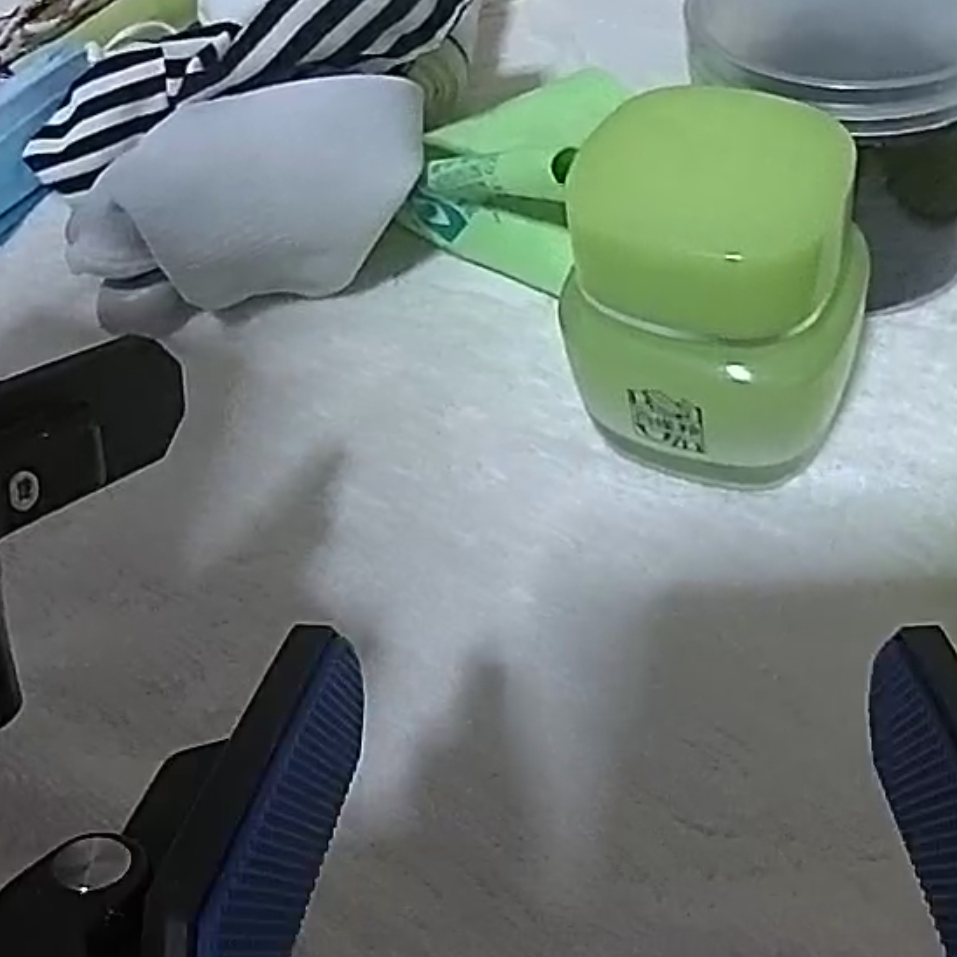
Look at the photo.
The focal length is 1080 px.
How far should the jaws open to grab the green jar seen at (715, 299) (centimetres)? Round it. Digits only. 5
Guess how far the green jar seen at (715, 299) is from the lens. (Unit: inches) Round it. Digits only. 7
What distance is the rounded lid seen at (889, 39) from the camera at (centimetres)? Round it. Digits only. 20
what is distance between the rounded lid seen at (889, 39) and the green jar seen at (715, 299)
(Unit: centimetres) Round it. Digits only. 8
